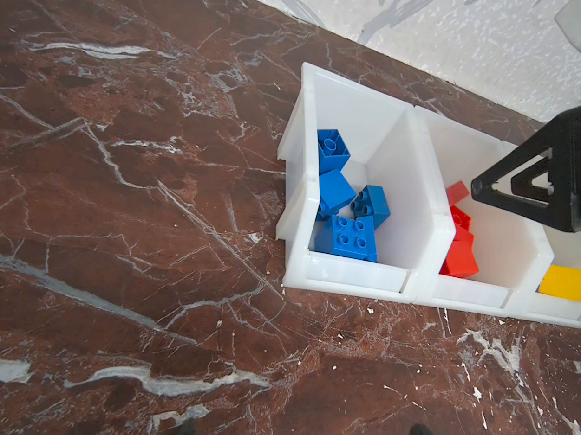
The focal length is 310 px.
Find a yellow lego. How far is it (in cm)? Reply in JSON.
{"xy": [564, 282], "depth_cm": 34.3}
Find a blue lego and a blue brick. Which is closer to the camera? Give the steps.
Blue lego: at (344, 238), depth ~ 26.3 cm
Blue brick: at (369, 205), depth ~ 30.6 cm
Comparison: 26.3 < 30.6
Closer to the camera: blue lego
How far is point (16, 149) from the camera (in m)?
0.23
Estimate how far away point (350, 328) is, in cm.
27.6
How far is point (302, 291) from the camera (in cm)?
27.4
